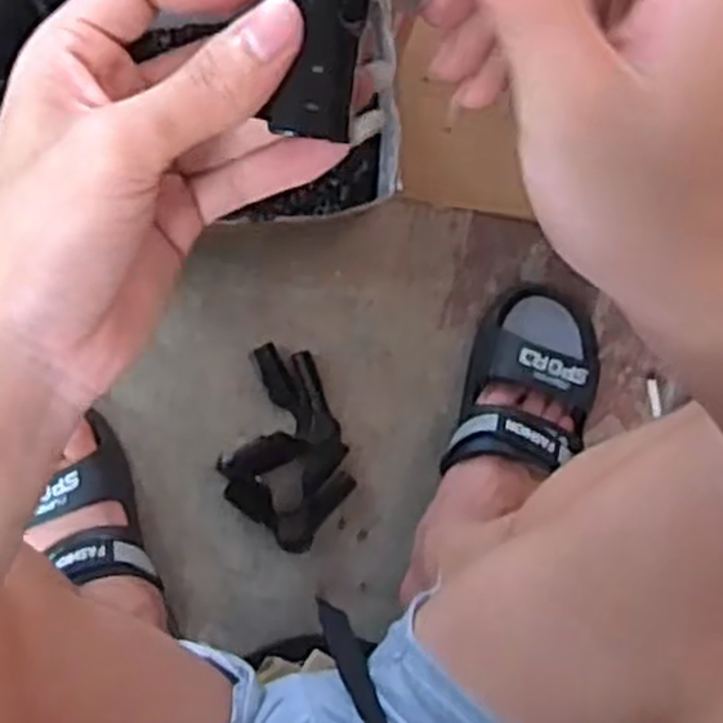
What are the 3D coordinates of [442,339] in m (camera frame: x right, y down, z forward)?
(0.068, -0.018, 0.794)

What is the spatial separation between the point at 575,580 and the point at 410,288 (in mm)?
384

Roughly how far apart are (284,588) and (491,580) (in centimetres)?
32.8

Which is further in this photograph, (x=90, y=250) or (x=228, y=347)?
(x=228, y=347)

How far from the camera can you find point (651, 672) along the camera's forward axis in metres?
0.424

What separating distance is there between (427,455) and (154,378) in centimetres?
24.0

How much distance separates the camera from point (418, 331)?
2.597 ft

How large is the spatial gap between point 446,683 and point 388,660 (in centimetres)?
5.7

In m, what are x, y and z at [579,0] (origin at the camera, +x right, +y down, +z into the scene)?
(0.050, -0.083, 0.228)

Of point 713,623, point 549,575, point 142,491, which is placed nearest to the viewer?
point 713,623

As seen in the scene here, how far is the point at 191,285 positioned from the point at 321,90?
487 mm

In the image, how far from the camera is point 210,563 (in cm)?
76.7

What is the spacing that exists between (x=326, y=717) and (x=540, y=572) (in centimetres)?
17.8

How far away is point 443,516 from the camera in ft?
2.373

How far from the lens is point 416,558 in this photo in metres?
0.730

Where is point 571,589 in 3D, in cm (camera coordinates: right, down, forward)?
(10.2, 11.1, 45.0)

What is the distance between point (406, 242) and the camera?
78.4cm

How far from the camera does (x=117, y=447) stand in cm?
73.2

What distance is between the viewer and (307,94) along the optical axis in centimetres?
27.4

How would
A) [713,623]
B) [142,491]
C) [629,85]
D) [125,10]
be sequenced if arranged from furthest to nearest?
1. [142,491]
2. [713,623]
3. [125,10]
4. [629,85]

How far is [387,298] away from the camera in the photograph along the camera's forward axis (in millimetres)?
786

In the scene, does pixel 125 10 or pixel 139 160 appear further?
pixel 125 10

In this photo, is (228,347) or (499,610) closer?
(499,610)
